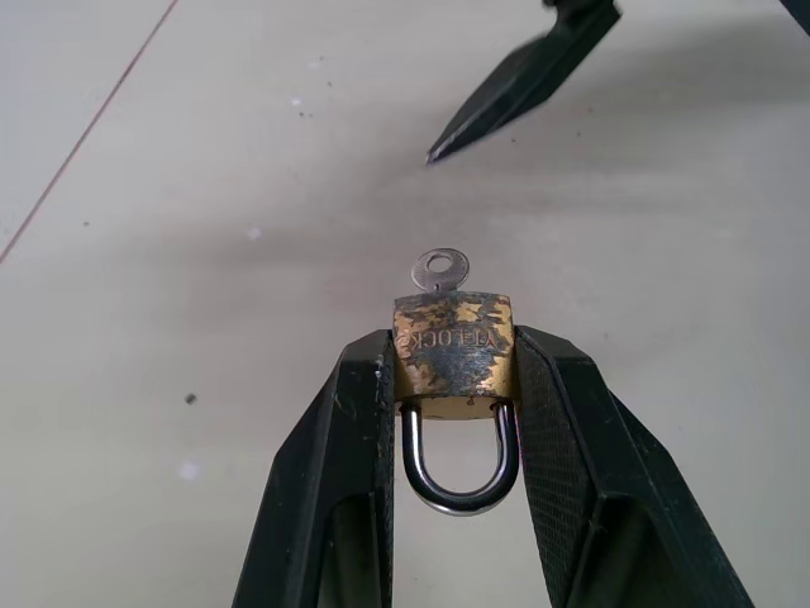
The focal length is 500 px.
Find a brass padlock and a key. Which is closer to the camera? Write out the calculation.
Brass padlock: at (454, 354), depth ≈ 9.0 cm
Key: at (439, 269), depth ≈ 11.2 cm
Depths: 9.0 < 11.2
Answer: brass padlock
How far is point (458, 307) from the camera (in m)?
0.094
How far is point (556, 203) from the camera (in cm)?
19.9
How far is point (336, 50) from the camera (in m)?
0.267
